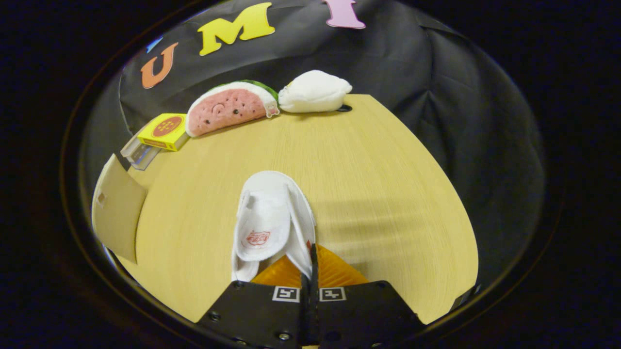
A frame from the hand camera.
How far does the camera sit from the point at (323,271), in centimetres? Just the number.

9.1

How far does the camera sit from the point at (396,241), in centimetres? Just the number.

14.9

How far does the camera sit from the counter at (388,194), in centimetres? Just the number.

20.0

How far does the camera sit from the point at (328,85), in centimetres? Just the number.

31.0

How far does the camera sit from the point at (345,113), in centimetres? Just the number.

40.3

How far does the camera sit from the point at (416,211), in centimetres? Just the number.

17.4

